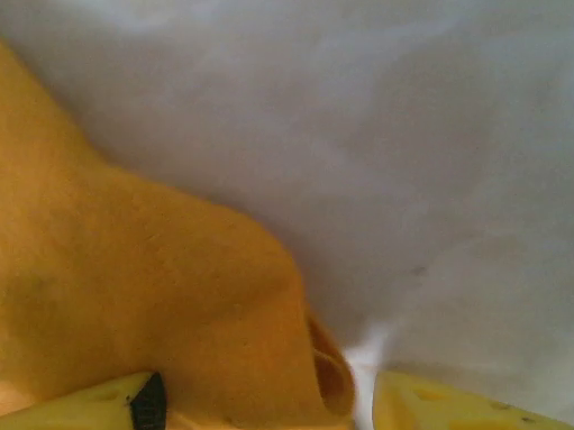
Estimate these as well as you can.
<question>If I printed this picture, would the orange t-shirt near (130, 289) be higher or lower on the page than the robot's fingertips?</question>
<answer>higher</answer>
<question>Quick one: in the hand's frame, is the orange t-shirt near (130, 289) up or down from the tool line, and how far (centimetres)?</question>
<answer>up 2.3 centimetres</answer>
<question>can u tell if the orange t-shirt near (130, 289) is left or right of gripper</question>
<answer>left</answer>
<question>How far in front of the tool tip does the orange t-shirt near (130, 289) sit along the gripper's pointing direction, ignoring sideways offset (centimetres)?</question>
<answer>0.6 centimetres</answer>
